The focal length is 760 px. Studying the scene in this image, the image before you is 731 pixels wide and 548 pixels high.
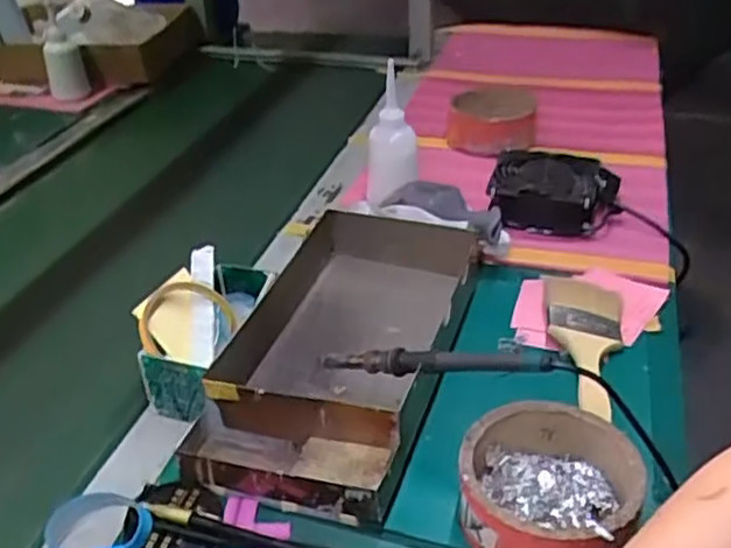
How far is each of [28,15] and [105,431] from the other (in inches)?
41.31

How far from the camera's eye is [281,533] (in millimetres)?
539

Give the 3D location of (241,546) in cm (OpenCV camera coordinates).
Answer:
(-8.6, 18.9, 52.7)

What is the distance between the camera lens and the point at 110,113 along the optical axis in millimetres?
1227

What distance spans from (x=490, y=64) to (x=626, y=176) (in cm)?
46.7

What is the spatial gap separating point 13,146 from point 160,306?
0.828 metres

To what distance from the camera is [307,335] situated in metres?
0.713

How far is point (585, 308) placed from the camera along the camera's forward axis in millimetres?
728

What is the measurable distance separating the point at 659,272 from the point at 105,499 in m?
0.594

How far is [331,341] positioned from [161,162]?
2.793 ft

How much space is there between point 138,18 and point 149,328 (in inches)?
33.01

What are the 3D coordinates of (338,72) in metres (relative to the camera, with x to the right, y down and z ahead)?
(-0.050, -0.376, 1.419)

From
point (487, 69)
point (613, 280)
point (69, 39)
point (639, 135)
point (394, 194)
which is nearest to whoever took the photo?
point (613, 280)

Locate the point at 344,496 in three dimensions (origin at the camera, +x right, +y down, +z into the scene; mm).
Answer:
(-15, 155, 529)

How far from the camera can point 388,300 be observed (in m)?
0.790

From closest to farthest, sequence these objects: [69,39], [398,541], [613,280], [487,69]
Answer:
[398,541] < [613,280] < [69,39] < [487,69]

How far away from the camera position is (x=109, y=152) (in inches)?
53.15

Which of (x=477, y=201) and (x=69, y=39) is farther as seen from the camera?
(x=69, y=39)

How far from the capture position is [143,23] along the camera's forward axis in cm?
129.6

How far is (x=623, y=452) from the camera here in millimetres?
540

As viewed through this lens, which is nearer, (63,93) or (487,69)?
(63,93)

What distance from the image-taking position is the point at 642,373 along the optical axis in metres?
0.686

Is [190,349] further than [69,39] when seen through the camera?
No
